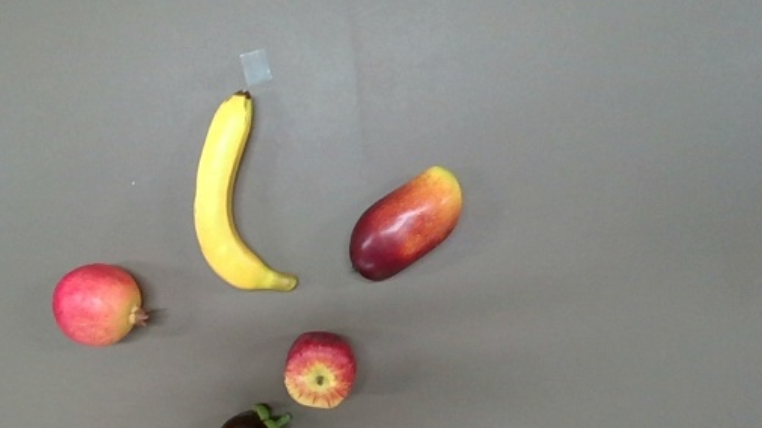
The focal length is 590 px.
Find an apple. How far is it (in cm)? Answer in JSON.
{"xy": [321, 369], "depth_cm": 52.5}
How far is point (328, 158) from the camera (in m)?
0.558
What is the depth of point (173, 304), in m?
0.586
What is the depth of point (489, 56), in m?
0.538
